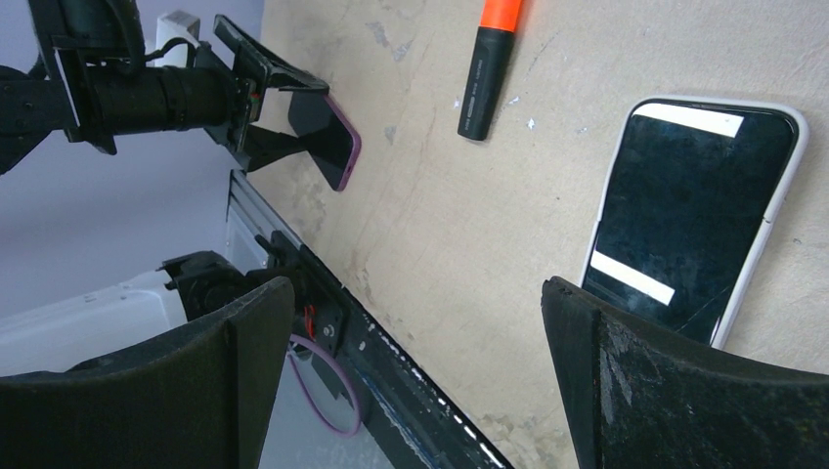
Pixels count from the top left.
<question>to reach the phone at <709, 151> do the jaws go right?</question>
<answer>Yes.</answer>
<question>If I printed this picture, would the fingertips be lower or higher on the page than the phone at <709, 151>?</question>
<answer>Lower.</answer>
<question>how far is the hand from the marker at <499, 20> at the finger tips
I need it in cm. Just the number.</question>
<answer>20.6</answer>
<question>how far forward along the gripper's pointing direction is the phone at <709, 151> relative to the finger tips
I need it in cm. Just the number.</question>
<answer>7.1</answer>
